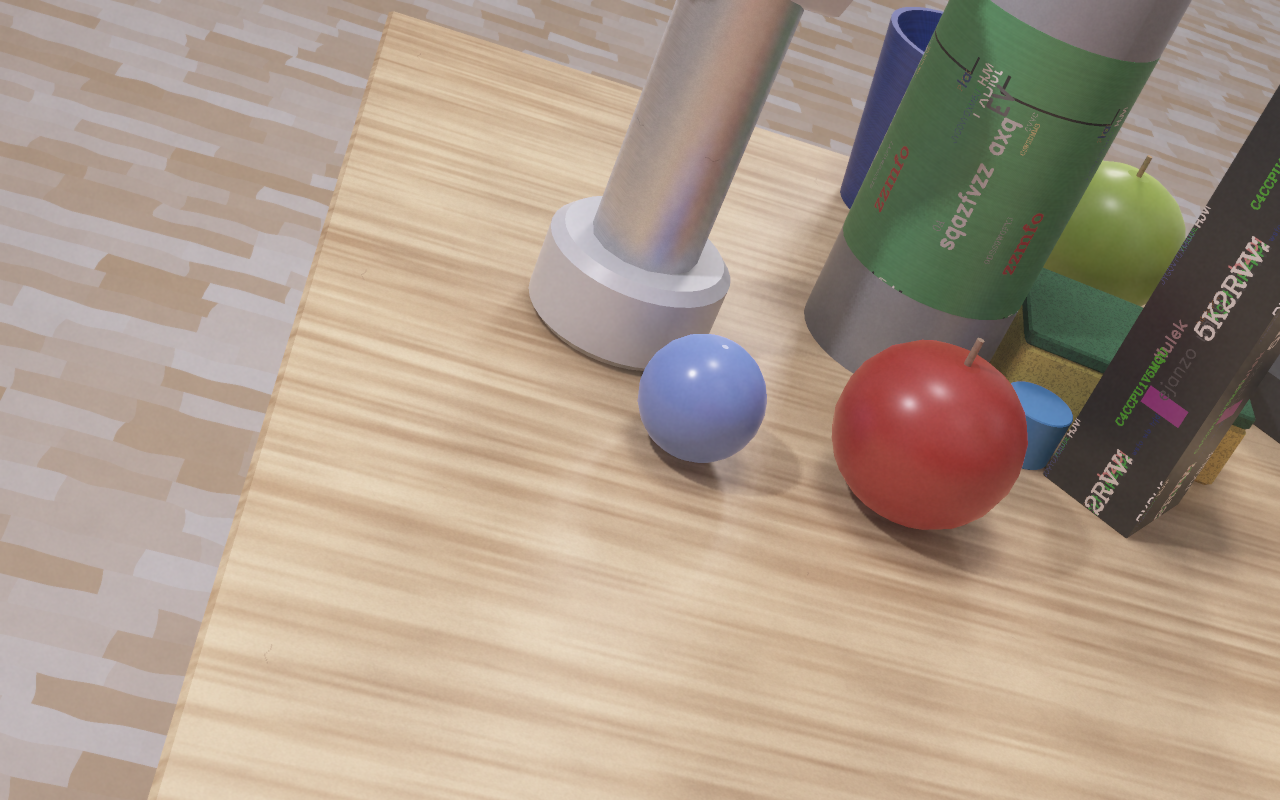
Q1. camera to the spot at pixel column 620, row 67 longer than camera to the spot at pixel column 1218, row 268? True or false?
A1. True.

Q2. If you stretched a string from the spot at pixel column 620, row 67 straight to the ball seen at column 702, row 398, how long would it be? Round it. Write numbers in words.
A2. Two hundred thirty-four centimetres.

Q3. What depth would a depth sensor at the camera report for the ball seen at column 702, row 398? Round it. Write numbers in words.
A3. Fifty-three centimetres.

